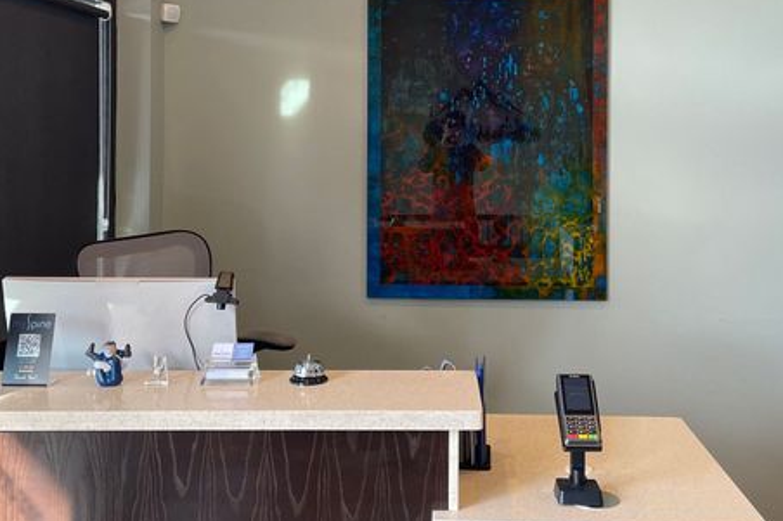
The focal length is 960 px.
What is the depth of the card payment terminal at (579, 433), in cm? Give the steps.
Endpoints: (579, 373), (579, 506)
Real size ≈ 28.3 cm
Size in the image = 506 − 373 = 133 px
Distance from the camera = focal length × real size ÷ size in the image = 960 × 28.3 ÷ 133 = 204.3 cm
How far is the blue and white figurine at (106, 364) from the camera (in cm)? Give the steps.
Endpoints: (108, 341), (108, 387)
Real size ≈ 10.5 cm
Size in the image = 387 − 341 = 46 px
Distance from the camera = focal length × real size ÷ size in the image = 960 × 10.5 ÷ 46 = 219.1 cm
